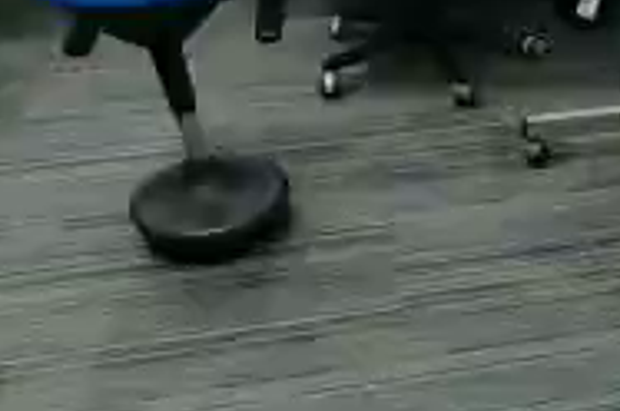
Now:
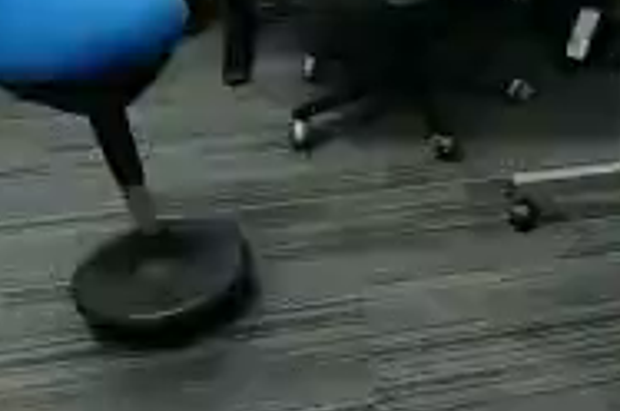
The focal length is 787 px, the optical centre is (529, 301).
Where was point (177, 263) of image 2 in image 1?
[224, 187]
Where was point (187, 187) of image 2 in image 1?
[227, 130]
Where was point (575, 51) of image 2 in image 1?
[585, 10]
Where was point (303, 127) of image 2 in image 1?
[332, 78]
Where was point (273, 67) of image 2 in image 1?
[302, 26]
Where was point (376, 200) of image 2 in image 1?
[400, 142]
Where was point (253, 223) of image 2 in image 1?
[290, 160]
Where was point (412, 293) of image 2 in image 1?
[435, 219]
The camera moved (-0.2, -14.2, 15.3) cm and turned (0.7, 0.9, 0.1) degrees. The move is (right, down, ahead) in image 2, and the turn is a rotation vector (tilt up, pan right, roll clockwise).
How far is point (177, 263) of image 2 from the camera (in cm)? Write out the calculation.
In image 1: (224, 187)
Lens distortion: small
Corrected for the turn = (224, 187) rotated by (-0.7, -0.9, -0.1) degrees = (210, 197)
Shift in y = 197 - 263 = -66 px
Pixels from centre = 197 - 301 = -104 px
Depth = (focal length * move down - pixels from centre * move ahead) / shift = (787 * (-14.2) - (-104) * 15.3) / (-66) = (-11175.4 - (-1591.2)) / (-66) = -9584.2 / (-66) = 145.2 cm
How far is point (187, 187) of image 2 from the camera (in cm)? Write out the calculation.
In image 1: (227, 130)
Lens distortion: small
Corrected for the turn = (227, 130) rotated by (-0.7, -0.9, -0.1) degrees = (213, 140)
Shift in y = 140 - 187 = -47 px
Pixels from centre = 140 - 301 = -161 px
Depth = (focal length * move down - pixels from centre * move ahead) / shift = (787 * (-14.2) - (-161) * 15.3) / (-47) = (-11175.4 - (-2463.3)) / (-47) = -8712.1 / (-47) = 185.4 cm
